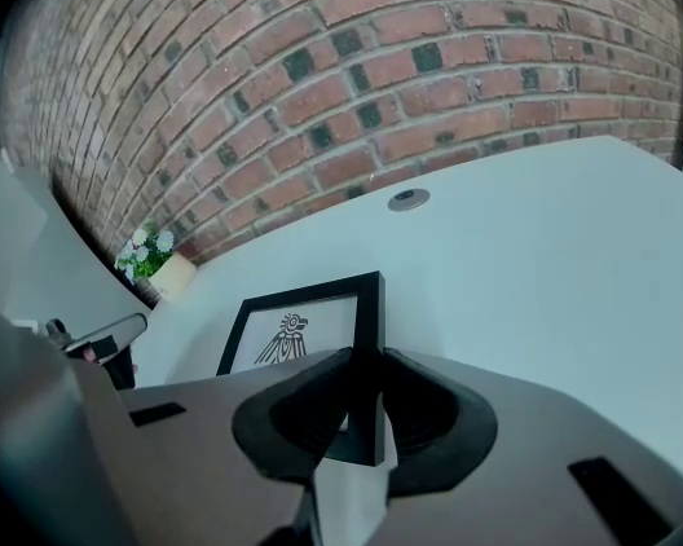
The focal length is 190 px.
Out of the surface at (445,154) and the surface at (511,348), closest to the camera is the surface at (511,348).
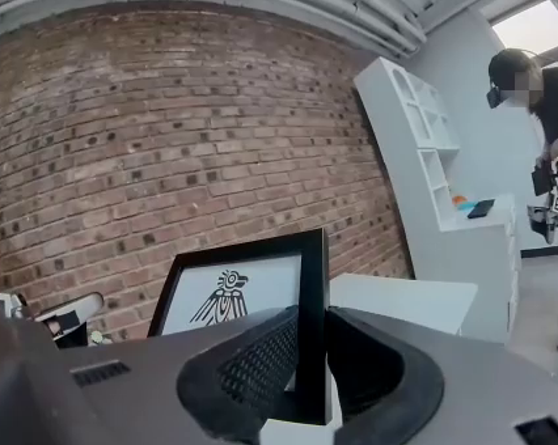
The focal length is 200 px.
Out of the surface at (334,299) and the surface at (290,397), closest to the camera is the surface at (290,397).
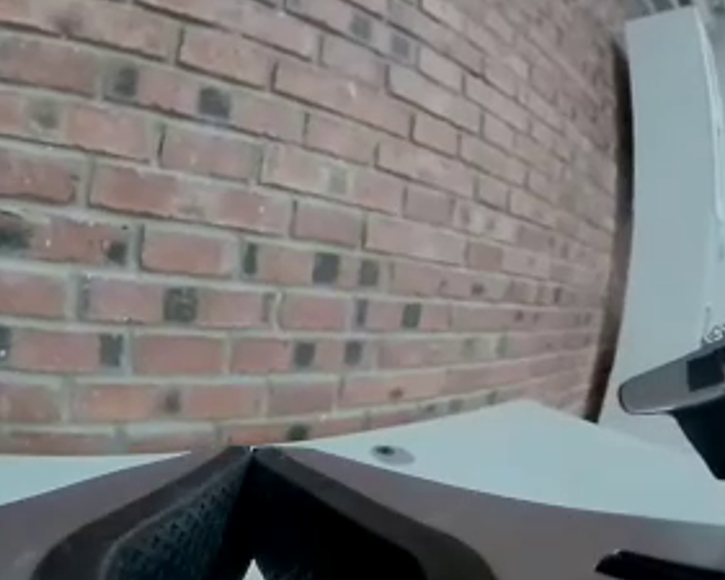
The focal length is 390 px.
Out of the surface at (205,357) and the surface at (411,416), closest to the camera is the surface at (205,357).
